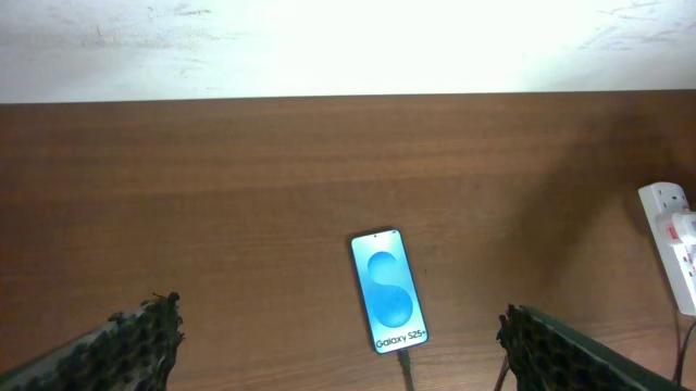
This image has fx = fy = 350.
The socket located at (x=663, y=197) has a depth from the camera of 0.573 meters.
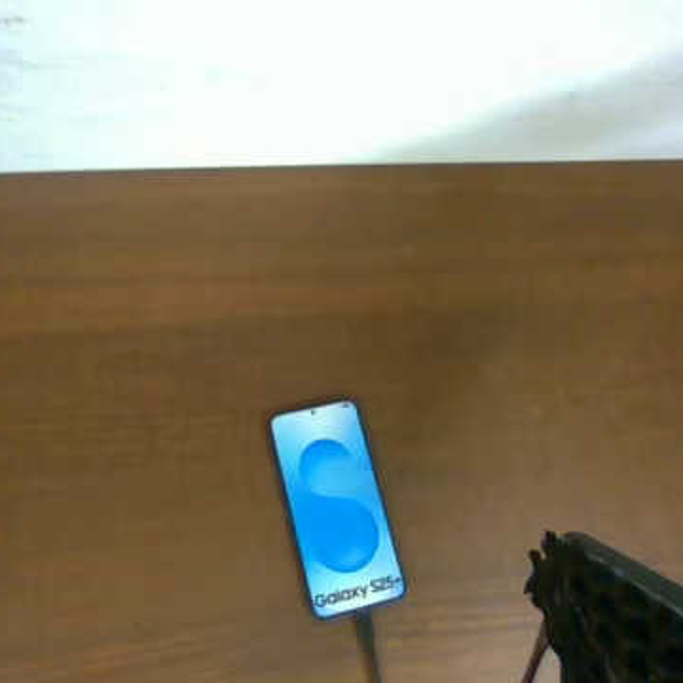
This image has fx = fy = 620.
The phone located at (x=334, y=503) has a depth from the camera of 0.485 meters.
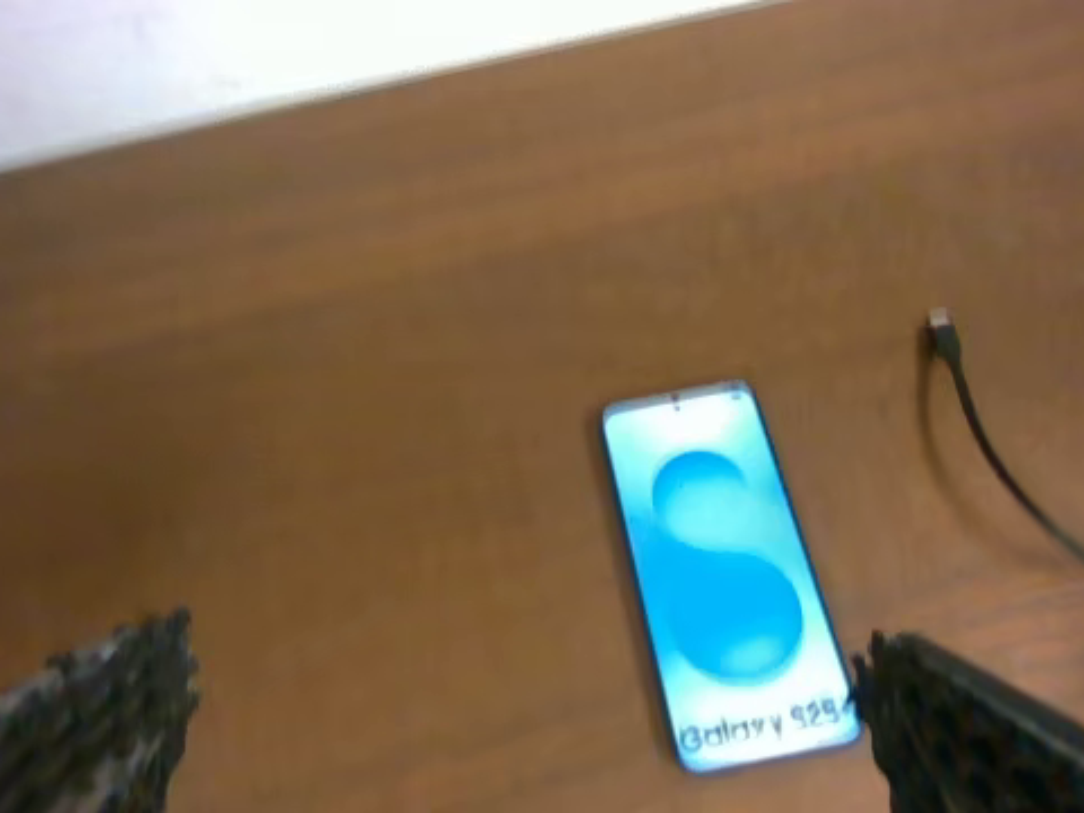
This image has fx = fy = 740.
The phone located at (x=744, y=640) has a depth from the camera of 0.305 meters.
